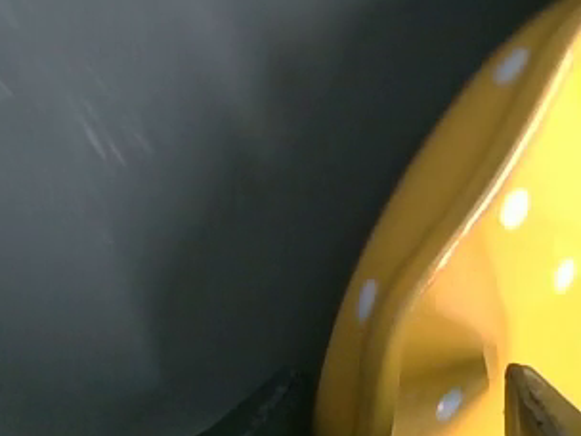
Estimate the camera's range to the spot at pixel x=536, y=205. It's about 0.152 m away.
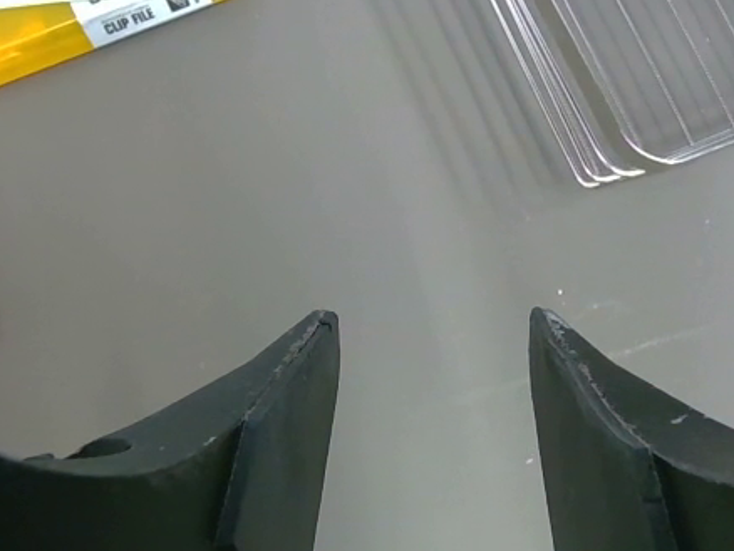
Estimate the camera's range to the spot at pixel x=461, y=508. It's about 0.344 m away.
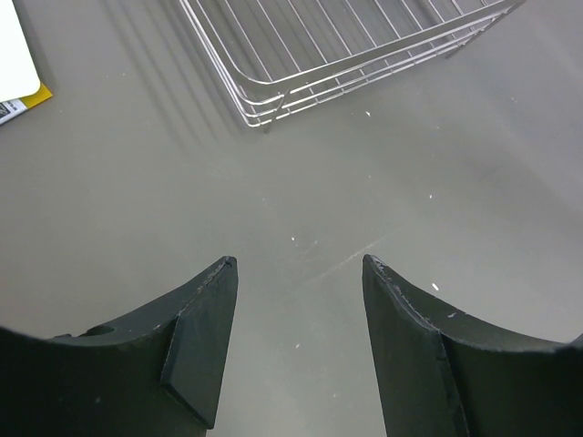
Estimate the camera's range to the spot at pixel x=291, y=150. It's about 0.344 m away.
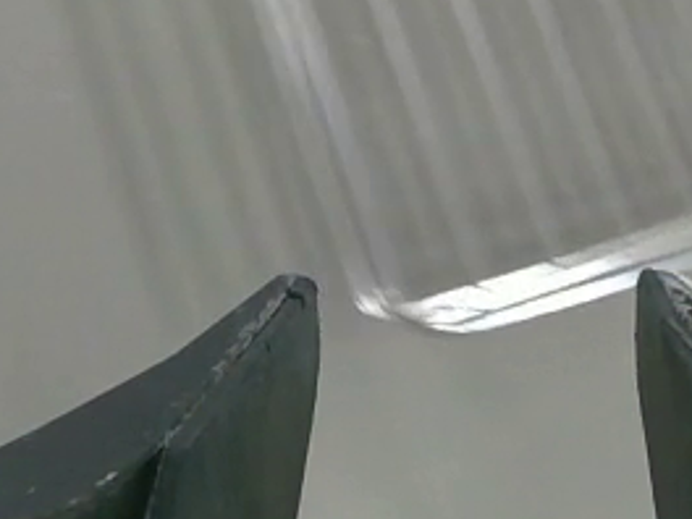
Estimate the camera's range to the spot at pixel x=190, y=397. It's about 0.102 m away.
